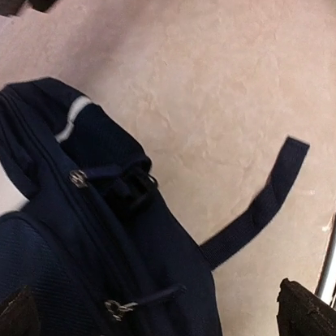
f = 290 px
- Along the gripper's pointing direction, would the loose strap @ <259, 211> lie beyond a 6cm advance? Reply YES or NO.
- YES
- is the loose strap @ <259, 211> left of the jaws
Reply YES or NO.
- NO
